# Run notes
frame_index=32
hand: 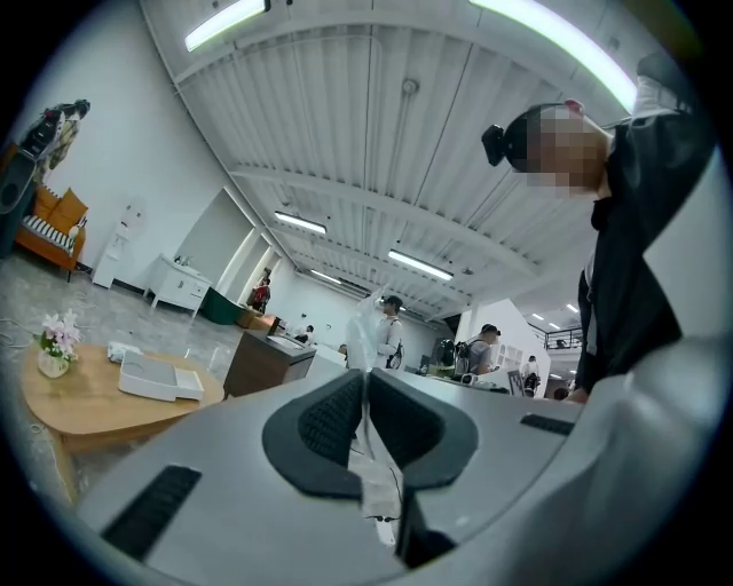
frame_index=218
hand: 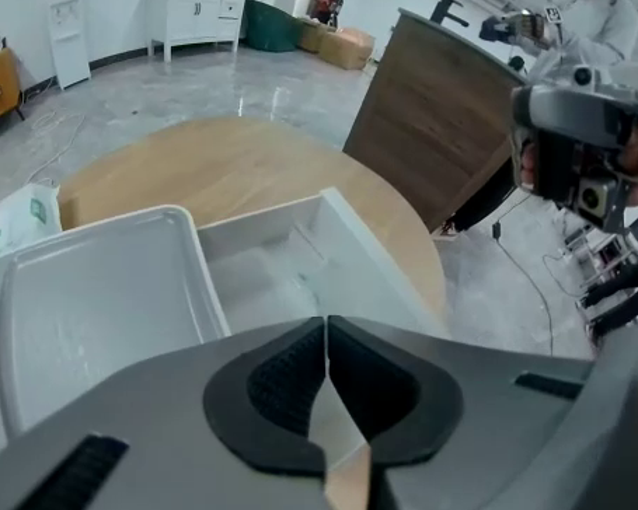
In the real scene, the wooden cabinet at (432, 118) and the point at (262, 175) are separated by fifty-one centimetres, point to point.
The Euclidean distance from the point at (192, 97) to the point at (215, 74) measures fifty-two centimetres.
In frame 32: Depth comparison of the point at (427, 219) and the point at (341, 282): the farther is the point at (341, 282).
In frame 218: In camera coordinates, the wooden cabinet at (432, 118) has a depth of forty-six centimetres.
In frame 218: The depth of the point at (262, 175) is twenty-eight centimetres.
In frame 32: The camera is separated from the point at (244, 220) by three hundred fifty-seven centimetres.
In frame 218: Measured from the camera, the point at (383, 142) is fifty-nine centimetres away.
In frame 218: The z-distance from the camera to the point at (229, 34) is one hundred forty-eight centimetres.
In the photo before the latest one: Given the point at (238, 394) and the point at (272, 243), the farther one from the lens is the point at (272, 243).
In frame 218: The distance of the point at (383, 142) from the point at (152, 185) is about sixty-three centimetres.
